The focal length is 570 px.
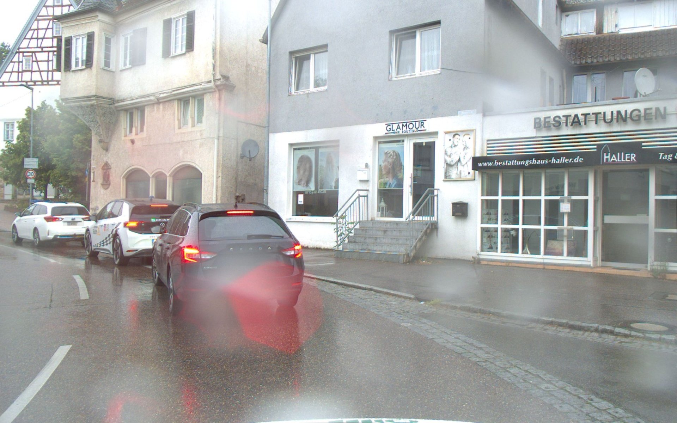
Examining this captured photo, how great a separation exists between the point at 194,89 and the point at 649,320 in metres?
18.1

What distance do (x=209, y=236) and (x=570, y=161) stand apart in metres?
8.96

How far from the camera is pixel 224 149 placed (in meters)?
20.9

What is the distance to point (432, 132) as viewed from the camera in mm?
15694

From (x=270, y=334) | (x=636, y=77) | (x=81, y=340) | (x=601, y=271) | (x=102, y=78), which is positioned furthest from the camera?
(x=102, y=78)

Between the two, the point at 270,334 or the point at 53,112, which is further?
the point at 53,112

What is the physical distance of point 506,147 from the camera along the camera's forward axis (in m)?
14.4

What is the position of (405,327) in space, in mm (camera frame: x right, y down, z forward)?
(776, 1437, 7169)

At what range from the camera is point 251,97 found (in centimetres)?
2220

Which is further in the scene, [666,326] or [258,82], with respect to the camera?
[258,82]

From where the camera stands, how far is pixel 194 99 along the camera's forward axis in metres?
22.2

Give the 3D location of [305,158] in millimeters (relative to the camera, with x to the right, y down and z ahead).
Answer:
(-1249, -1548, 18530)

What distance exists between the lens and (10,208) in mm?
43171

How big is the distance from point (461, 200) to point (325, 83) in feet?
20.4

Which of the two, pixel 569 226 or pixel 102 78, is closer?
pixel 569 226

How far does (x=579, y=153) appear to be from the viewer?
12.7 metres

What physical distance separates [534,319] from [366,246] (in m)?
7.59

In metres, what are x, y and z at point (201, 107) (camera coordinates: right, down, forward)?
(-5.51, -3.71, 22.06)

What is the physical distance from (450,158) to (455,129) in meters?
0.76

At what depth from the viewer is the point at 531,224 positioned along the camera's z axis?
1365 centimetres

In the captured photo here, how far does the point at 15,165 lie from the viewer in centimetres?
4122

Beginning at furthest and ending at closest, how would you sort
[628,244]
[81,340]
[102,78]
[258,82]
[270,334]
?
[102,78] → [258,82] → [628,244] → [270,334] → [81,340]

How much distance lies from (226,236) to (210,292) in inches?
26.8
